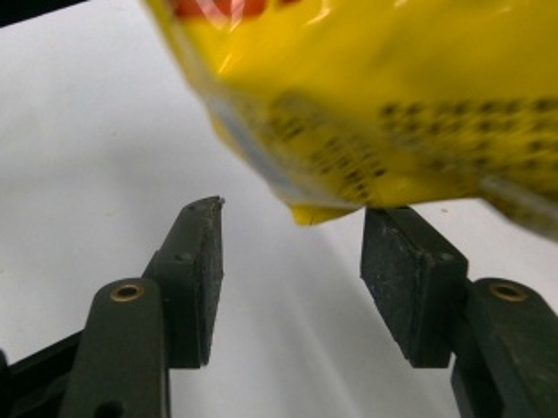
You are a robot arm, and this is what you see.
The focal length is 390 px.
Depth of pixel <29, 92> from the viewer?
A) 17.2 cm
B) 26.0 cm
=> B) 26.0 cm
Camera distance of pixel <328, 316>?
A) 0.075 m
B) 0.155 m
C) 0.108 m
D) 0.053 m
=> B) 0.155 m
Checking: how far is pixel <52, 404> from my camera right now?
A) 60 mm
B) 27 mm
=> A) 60 mm
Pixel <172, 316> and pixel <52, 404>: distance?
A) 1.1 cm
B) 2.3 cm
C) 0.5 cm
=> B) 2.3 cm
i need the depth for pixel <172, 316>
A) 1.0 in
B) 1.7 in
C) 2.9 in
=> C) 2.9 in
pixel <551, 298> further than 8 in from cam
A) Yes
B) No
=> B) No
